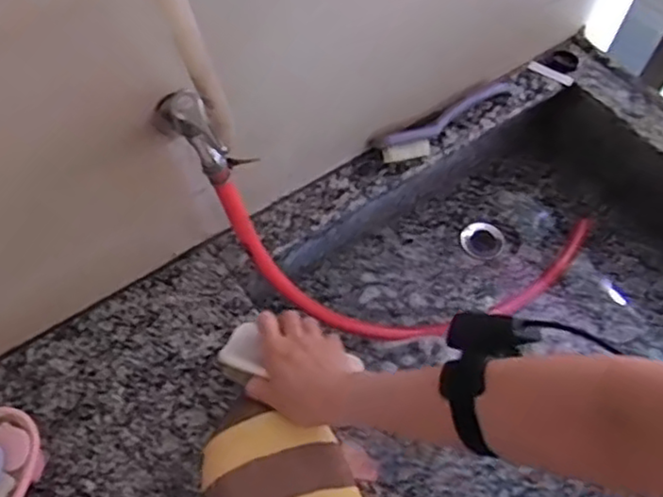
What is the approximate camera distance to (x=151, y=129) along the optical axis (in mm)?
590

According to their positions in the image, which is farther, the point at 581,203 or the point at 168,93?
the point at 581,203

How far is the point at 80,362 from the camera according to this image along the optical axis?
72.4cm

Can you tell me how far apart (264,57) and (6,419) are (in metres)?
0.679

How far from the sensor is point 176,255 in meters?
0.799

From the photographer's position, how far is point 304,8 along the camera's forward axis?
101.5 centimetres

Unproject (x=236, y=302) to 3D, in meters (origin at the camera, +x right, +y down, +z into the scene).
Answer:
(-0.111, 0.061, 0.775)

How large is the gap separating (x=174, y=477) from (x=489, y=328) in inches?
13.81

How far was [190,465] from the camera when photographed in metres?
0.680

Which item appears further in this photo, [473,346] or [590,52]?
[590,52]

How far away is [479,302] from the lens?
96.1cm

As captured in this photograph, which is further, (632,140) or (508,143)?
(508,143)

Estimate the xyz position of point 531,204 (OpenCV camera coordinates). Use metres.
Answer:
(0.297, -0.069, 1.046)

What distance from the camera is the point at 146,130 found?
1.922 ft

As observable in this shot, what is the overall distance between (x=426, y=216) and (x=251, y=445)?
50.8cm

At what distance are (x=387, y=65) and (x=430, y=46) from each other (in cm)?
7.5

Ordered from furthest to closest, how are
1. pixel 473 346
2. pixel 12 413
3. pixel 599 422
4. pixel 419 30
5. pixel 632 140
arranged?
pixel 419 30, pixel 632 140, pixel 12 413, pixel 473 346, pixel 599 422

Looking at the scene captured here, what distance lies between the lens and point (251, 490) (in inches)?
23.81

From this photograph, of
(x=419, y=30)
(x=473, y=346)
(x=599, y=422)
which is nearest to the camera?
(x=599, y=422)

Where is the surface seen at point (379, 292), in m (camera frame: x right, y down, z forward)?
(0.064, 0.059, 0.950)

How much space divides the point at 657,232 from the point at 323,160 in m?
0.529

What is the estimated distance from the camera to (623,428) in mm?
420

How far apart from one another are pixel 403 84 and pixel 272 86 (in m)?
0.218
